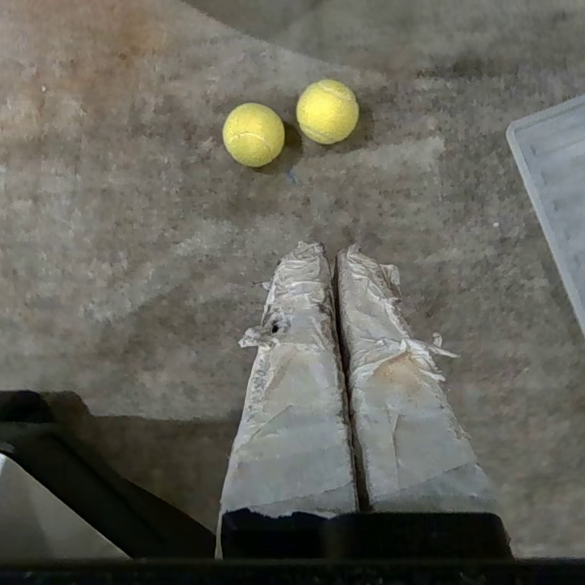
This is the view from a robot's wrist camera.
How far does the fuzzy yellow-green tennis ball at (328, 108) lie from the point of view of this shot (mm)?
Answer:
545
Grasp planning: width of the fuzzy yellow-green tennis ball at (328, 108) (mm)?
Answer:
64
